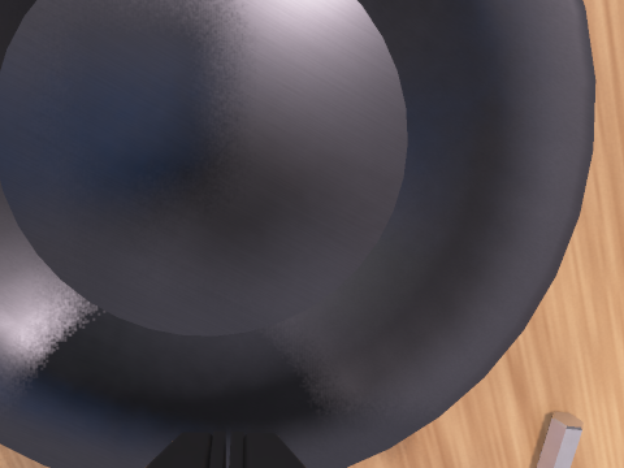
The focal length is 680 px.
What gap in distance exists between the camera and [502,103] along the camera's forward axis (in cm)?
16.2

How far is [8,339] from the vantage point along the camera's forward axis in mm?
171

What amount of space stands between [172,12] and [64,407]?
10.4 cm

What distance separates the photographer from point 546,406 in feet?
0.676

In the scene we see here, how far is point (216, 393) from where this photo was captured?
18.3cm

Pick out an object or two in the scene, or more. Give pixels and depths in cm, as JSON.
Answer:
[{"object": "plate", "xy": [212, 211], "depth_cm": 17.4}]

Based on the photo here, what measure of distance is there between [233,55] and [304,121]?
2.4 centimetres

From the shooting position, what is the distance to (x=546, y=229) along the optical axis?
16.7cm

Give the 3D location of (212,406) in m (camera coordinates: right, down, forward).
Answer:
(-0.027, 0.047, 0.183)

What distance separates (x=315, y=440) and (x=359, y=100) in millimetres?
90

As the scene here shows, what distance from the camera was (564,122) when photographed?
16.0 cm

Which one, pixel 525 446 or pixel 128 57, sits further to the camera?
pixel 525 446

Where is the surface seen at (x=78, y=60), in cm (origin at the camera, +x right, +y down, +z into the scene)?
(-5.6, -4.1, 15.9)

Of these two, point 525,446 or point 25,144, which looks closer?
point 25,144

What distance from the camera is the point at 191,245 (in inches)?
6.92

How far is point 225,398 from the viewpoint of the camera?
18.3 centimetres

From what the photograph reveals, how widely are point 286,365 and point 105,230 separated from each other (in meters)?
0.060
